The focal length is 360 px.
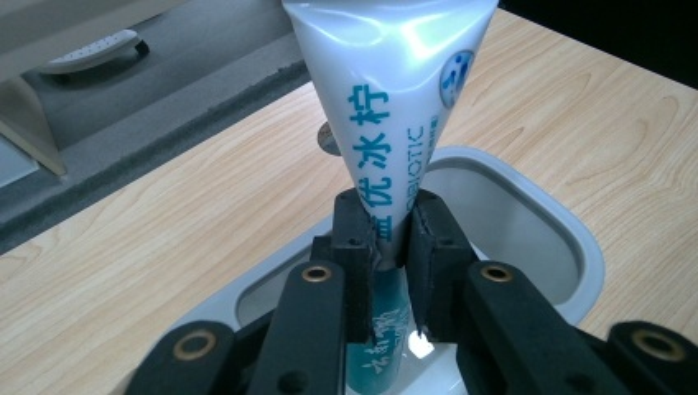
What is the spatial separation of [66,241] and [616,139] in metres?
0.45

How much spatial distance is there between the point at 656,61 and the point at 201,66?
149.9 cm

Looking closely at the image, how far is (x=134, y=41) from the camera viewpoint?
1409mm

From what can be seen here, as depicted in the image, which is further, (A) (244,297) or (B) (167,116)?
(B) (167,116)

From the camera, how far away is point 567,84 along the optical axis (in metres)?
0.32

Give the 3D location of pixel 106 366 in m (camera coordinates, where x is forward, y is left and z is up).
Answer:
(0.222, 0.152, -0.107)

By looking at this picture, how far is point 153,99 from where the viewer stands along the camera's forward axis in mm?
1321

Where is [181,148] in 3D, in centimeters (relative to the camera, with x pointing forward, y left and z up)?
(116.2, 54.2, 15.7)

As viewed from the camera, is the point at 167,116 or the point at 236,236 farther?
the point at 167,116

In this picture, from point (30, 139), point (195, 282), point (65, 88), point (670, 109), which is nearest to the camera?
point (195, 282)

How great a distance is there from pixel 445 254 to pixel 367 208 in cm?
2.3

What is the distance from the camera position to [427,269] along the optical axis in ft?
0.26

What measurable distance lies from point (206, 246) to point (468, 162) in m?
0.20

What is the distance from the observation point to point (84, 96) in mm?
1380

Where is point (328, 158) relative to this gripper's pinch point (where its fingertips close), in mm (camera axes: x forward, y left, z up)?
(189, 27, 39)

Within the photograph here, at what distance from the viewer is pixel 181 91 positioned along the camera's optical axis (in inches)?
52.52

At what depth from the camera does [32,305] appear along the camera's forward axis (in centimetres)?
25.2

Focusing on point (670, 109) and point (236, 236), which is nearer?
point (236, 236)

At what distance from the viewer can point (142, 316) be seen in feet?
0.78

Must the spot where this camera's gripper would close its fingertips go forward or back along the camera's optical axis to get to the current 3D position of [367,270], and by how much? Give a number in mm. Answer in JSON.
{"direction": "back", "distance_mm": 34}

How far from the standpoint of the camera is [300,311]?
0.06m

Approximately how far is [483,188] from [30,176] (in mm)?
1433

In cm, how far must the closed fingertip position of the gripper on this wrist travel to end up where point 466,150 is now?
6.0

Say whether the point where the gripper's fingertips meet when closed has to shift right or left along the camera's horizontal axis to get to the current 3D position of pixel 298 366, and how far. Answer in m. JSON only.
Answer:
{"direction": "left", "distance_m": 0.018}

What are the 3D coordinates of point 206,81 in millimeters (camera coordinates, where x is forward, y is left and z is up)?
(1354, 537, 440)

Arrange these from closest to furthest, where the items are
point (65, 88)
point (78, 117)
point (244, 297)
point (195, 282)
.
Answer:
point (244, 297), point (195, 282), point (78, 117), point (65, 88)

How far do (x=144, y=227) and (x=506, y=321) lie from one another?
291 mm
